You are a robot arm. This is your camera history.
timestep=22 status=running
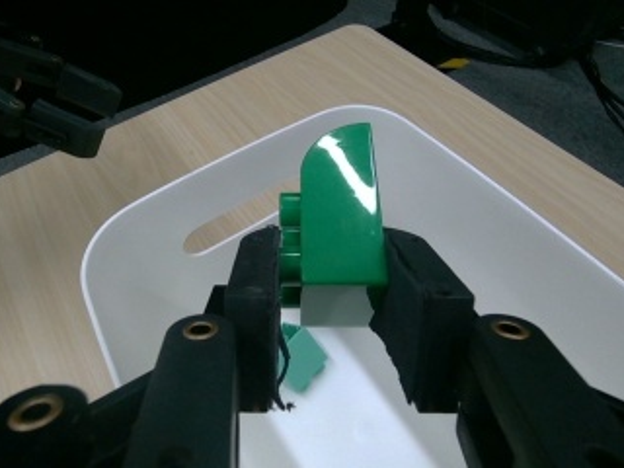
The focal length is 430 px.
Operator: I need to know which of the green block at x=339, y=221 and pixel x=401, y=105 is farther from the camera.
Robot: pixel x=401, y=105
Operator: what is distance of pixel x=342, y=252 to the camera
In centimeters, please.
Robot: 9.6
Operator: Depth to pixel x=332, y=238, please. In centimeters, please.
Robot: 9.8
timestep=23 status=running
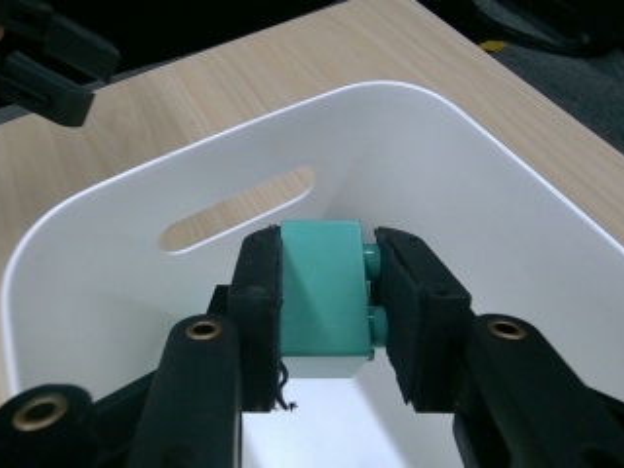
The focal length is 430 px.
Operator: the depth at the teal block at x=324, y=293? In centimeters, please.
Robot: 9.4
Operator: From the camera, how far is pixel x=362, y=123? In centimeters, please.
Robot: 19.6
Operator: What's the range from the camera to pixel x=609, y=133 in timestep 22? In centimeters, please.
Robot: 136.2
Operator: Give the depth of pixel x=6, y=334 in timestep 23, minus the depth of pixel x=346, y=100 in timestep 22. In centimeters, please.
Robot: -35.2
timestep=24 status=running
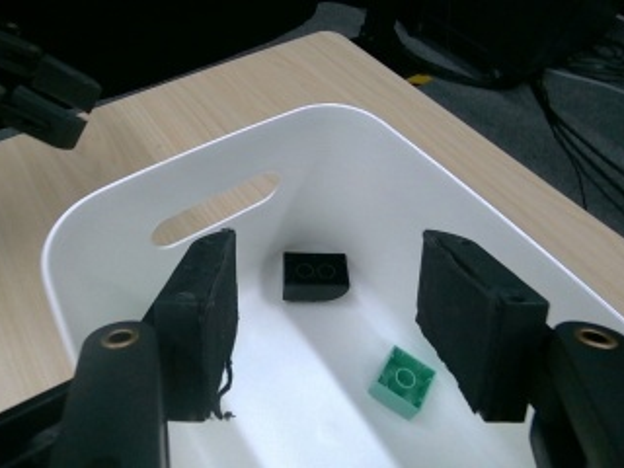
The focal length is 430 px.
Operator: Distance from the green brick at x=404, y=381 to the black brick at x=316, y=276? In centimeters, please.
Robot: 9.1
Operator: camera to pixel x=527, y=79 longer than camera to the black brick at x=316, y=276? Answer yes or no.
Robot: yes
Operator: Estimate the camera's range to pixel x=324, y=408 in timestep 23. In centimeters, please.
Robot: 24.7
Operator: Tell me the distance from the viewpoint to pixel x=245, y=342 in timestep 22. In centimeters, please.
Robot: 7.4
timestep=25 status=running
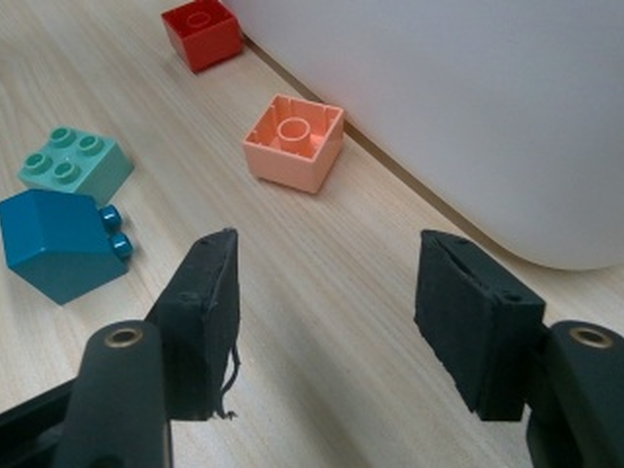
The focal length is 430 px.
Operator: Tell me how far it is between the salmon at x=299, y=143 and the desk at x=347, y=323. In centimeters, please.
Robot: 7.2
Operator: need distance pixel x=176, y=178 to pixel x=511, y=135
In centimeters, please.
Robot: 13.7
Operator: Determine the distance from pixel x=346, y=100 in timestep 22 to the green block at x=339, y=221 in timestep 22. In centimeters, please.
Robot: 40.0
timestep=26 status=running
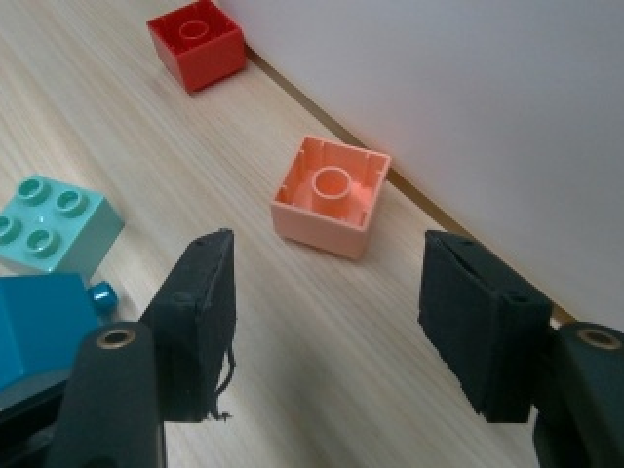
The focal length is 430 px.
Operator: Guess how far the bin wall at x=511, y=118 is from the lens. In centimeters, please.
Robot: 10.1
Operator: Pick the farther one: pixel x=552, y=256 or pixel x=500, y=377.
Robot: pixel x=552, y=256
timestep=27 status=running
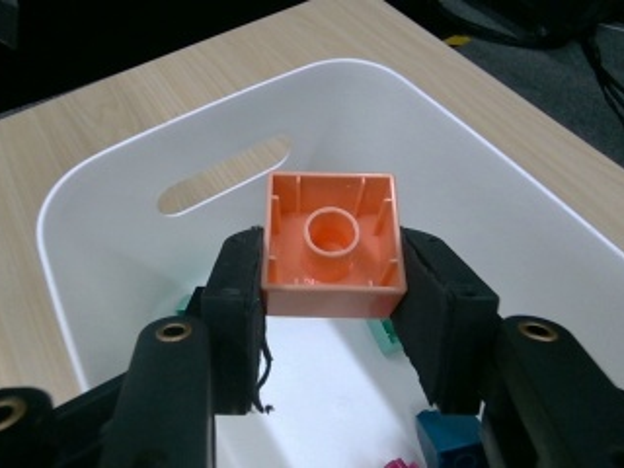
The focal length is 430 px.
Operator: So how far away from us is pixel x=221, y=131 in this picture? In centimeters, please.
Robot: 20.9
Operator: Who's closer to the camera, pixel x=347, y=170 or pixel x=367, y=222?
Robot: pixel x=367, y=222
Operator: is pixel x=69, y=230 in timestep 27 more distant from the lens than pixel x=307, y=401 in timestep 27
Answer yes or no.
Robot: no
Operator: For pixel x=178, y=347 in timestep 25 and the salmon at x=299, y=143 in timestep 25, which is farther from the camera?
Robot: salmon at x=299, y=143 in timestep 25
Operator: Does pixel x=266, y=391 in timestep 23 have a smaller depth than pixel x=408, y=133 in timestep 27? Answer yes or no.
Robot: yes
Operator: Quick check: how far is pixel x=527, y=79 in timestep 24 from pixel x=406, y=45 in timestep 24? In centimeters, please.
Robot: 47.3
